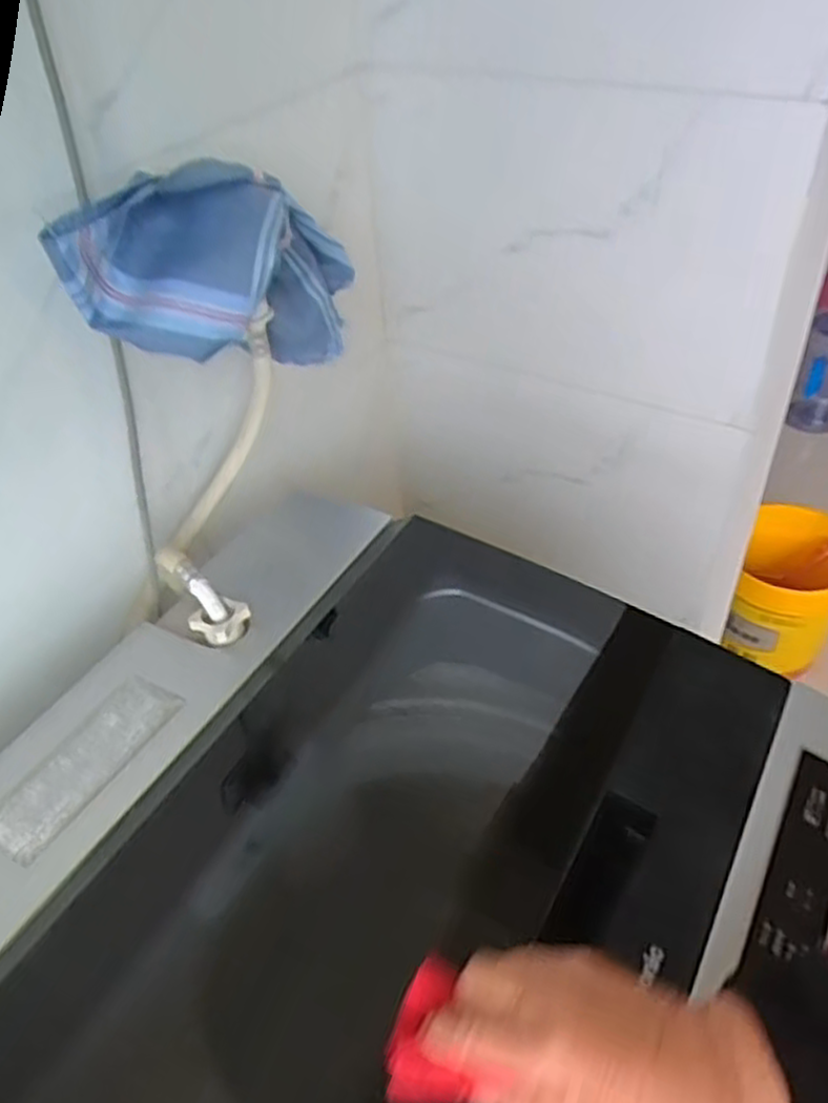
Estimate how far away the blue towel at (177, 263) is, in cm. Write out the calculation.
Edges: (45, 253), (351, 265)
True size ≈ 24.8 cm
Size in pixels = √((351 - 45)² + (265 - 253)²) = 306 px
Focal length ≈ 810 px
Depth = focal length × true size / size in pixels = 810 × 24.8 / 306 = 65.6 cm
